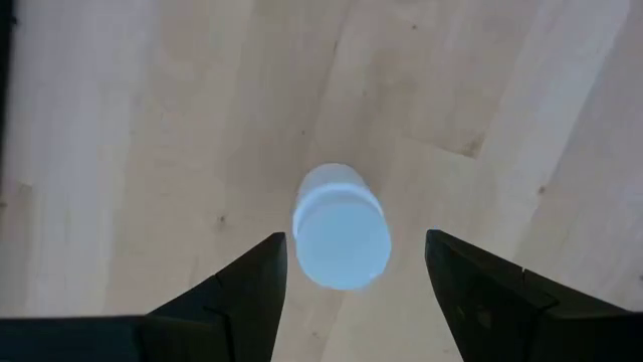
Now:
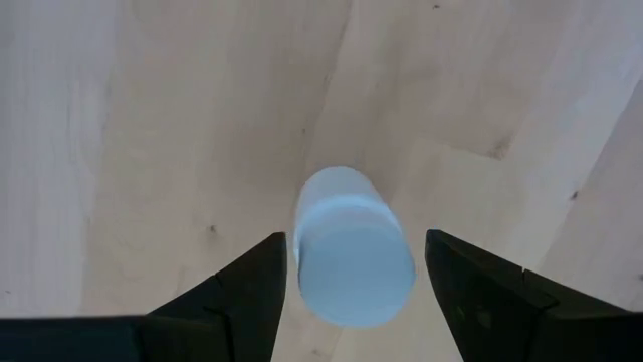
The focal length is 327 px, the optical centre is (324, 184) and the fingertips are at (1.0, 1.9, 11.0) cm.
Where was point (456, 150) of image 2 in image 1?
[434, 150]
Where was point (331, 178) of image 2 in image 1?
[325, 171]
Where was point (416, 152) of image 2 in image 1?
[399, 152]
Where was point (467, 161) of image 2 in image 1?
[445, 160]
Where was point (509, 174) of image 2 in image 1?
[482, 171]
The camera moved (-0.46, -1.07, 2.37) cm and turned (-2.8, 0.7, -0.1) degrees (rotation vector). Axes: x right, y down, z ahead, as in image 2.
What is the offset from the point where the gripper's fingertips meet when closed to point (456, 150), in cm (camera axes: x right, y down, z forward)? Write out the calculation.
Same point in image 1: (434, 150)
Lens distortion: small
With the camera's turn undone = (434, 150) rotated by (2.8, -0.7, 0.1) degrees = (430, 134)
Disparity in x = 430 − 456 = -26 px
Pixels from centre = 430 − 324 = 106 px
Depth = (focal length × move right − pixels from centre × move ahead) / disparity = (327 × (-0.46) − 106 × 2.37) / (-26) = (-150.42 − 251.22) / (-26) = -401.64 / (-26) = 15.4 cm
Right of the camera = (x − centre x) × depth / focal length = (456 − 324) × 15.4 / 327 = 6.2 cm
Down from the camera = (y − centre y) × depth / focal length = (150 − 184) × 15.4 / 327 = -1.6 cm
Offset = (right, down, depth) − fingertips = (6.2, -1.6, 15.4) − (1.0, 1.9, 11.0) = (5.2, -3.5, 4.4) cm
Is that point where the fingertips would close? no
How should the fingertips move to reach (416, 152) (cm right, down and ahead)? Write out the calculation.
Same point in image 1: (399, 152)
Lens distortion: small
With the camera's turn undone = (399, 152) rotated by (2.8, -0.7, 0.1) degrees = (395, 136)
Disparity in x = 395 − 416 = -21 px
Pixels from centre = 395 − 324 = 71 px
Depth = (focal length × move right − pixels from centre × move ahead) / disparity = (327 × (-0.46) − 71 × 2.37) / (-21) = (-150.42 − 168.27) / (-21) = -318.69 / (-21) = 15.2 cm
Right of the camera = (x − centre x) × depth / focal length = (416 − 324) × 15.2 / 327 = 4.3 cm
Down from the camera = (y − centre y) × depth / focal length = (152 − 184) × 15.2 / 327 = -1.5 cm
Offset = (right, down, depth) − fingertips = (4.3, -1.5, 15.2) − (1.0, 1.9, 11.0) = (3.3, -3.4, 4.2) cm
Is that point where the fingertips would close? no
